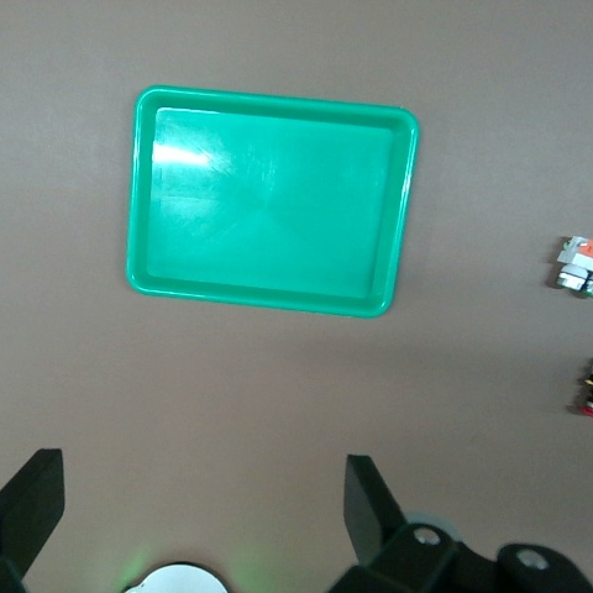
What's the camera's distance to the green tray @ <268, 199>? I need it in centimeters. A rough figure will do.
around 61 centimeters

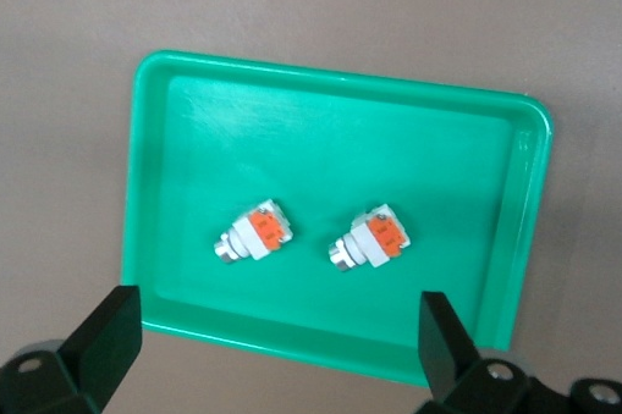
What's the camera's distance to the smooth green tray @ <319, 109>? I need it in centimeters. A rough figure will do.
around 40 centimeters

